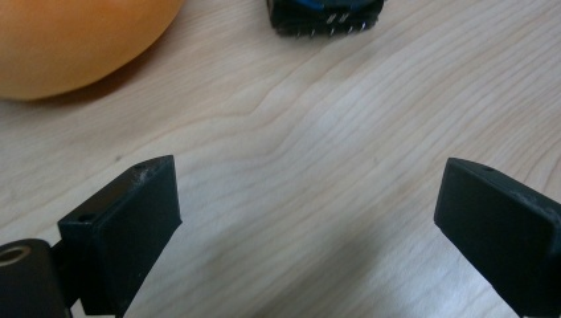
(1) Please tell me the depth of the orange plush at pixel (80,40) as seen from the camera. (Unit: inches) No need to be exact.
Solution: 5 inches
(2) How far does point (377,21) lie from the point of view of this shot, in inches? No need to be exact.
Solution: 7 inches
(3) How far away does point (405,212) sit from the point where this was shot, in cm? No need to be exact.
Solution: 13 centimeters
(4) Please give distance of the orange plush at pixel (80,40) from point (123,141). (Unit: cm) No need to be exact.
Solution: 5 centimeters
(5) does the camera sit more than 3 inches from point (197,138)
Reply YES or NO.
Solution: YES
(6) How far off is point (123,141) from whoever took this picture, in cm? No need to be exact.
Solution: 14 centimeters
